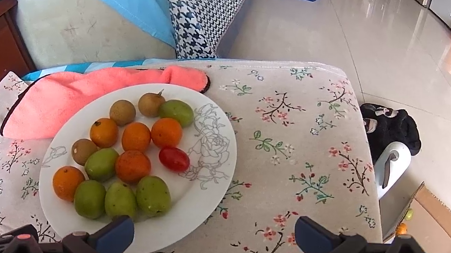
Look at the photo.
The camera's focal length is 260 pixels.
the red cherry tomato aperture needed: 1 inch
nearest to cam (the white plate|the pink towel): the white plate
